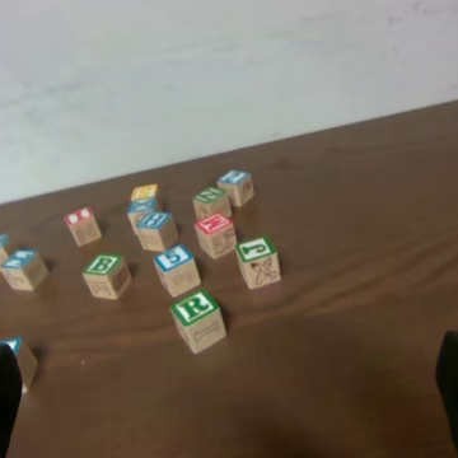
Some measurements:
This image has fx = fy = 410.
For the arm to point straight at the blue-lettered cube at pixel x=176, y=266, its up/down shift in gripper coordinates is 0.11 m down.
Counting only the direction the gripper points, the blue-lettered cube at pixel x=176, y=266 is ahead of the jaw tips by 0.24 m.
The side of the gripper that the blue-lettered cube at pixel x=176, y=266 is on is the left.
